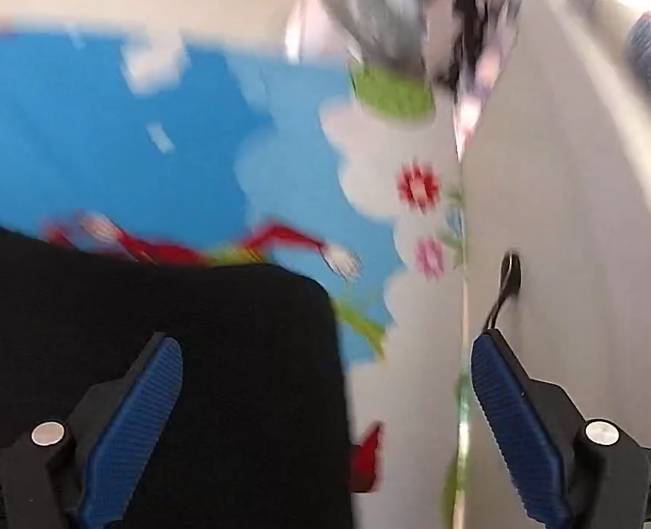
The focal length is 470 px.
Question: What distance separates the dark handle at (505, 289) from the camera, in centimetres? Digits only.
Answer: 22.8

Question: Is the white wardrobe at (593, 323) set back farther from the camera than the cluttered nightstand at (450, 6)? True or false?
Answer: False

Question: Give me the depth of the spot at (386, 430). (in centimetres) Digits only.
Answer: 24.3

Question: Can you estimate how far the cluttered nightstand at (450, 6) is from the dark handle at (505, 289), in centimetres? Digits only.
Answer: 40.5

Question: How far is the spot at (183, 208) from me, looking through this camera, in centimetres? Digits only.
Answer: 30.1

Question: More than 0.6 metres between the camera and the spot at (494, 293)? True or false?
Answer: False

